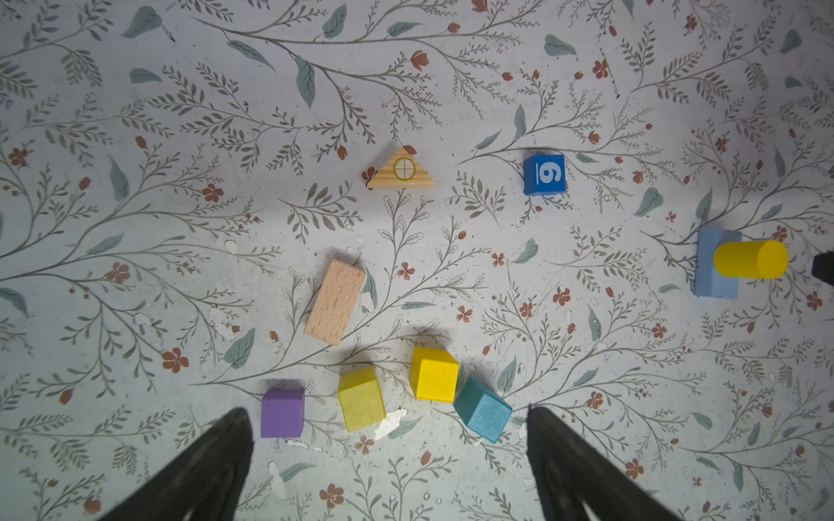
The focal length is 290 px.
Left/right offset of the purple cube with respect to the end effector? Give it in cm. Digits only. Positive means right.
-8.4
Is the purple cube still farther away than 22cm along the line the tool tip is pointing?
No.
